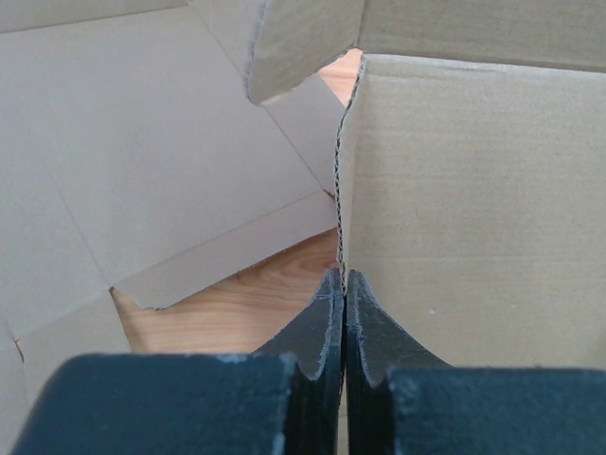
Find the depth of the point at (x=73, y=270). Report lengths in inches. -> The camera is 11.7 in from the point at (x=73, y=270).
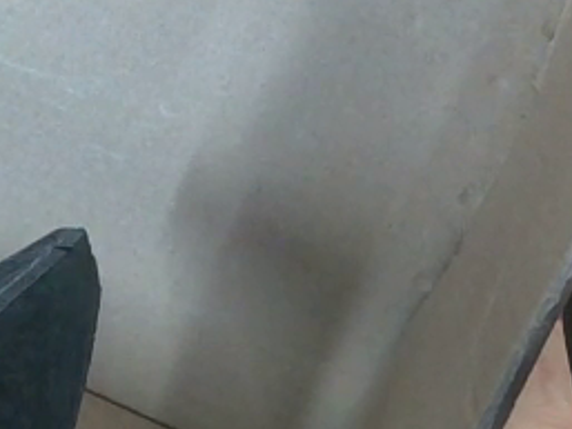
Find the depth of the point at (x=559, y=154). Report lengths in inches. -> The camera is 5.5 in from the point at (x=559, y=154).
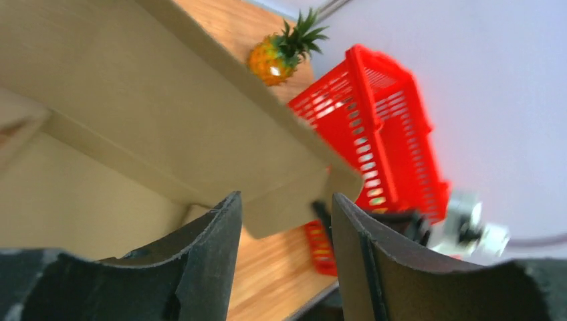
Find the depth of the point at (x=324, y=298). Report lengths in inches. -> The camera is 24.3 in from the point at (x=324, y=298).
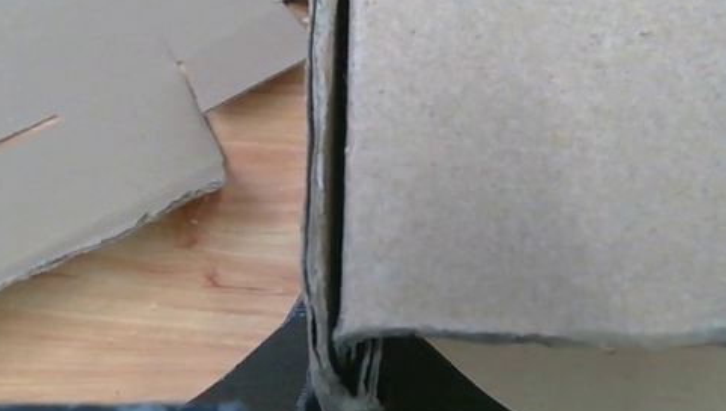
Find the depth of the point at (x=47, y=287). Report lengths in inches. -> The camera is 10.6 in from the point at (x=47, y=287).
